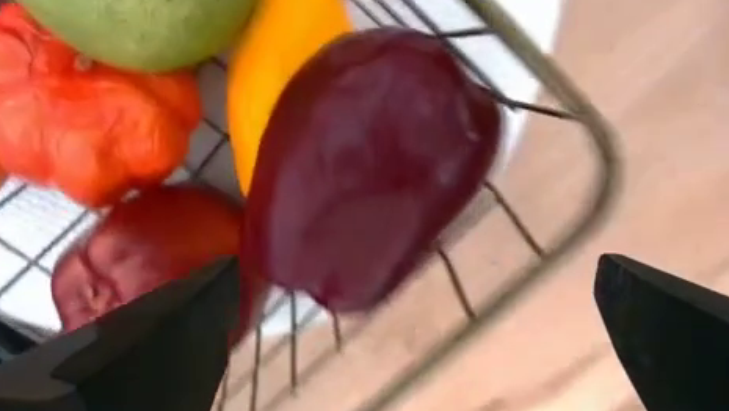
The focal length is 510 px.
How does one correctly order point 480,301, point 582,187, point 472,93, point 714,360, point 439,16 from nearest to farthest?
1. point 714,360
2. point 472,93
3. point 439,16
4. point 582,187
5. point 480,301

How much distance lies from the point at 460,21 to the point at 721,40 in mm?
123

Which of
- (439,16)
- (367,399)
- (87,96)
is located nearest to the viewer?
(87,96)

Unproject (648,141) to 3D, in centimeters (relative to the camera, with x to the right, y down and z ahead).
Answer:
(14.0, -3.1, 24.6)

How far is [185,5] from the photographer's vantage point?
5.47 inches

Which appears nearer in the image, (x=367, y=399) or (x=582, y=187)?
(x=582, y=187)

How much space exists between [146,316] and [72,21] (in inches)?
4.17

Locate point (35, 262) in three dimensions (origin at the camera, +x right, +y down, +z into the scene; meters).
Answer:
(-0.169, 0.029, 0.261)

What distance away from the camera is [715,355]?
2.87 inches

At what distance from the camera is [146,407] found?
7.2 centimetres

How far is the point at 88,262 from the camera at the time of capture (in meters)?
0.175

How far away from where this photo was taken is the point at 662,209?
0.261m

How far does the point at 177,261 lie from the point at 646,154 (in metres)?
0.222

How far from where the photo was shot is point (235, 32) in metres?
0.165

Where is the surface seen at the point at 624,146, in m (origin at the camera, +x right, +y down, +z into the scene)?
(0.128, -0.029, 0.247)

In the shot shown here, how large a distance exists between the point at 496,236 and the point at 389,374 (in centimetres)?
10.4

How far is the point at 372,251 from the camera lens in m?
0.141

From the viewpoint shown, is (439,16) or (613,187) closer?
(439,16)

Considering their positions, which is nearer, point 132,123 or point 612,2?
point 132,123

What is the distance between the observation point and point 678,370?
0.081 m

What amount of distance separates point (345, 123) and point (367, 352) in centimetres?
19.4

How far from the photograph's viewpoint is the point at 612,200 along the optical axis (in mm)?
258

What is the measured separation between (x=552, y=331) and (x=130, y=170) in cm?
23.5
